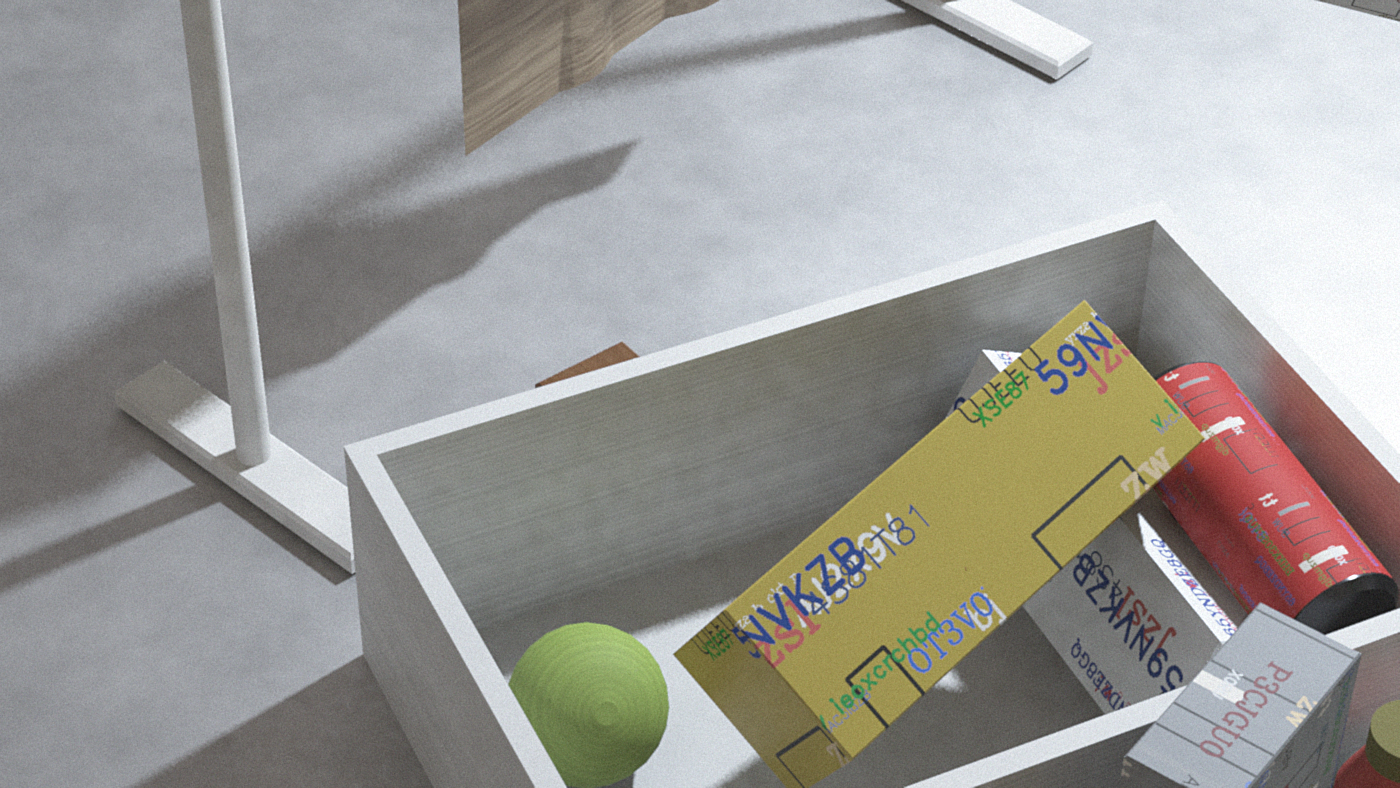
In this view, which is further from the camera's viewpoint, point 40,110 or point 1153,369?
point 40,110

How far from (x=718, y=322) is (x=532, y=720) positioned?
1.026 feet

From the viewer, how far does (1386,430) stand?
4.590 ft

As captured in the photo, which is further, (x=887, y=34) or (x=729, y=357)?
(x=887, y=34)

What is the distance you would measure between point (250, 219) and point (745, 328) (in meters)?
0.347

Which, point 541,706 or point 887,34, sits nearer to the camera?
point 541,706

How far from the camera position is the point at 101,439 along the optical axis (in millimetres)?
1386

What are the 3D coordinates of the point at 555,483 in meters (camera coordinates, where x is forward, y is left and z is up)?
(1.260, 0.060, -0.037)

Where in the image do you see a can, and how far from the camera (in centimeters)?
(1265,512), 119.1 centimeters

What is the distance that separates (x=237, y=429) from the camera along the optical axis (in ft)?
4.409

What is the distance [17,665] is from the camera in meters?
1.281

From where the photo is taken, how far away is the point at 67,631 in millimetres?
1296

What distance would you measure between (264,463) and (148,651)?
11.2 centimetres

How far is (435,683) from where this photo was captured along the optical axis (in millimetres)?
1177

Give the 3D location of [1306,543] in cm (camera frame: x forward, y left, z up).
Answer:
(117.8, -23.5, -5.8)

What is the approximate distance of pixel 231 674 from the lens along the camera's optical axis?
4.194 feet

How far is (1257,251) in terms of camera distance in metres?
1.495

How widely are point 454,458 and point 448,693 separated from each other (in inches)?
4.29
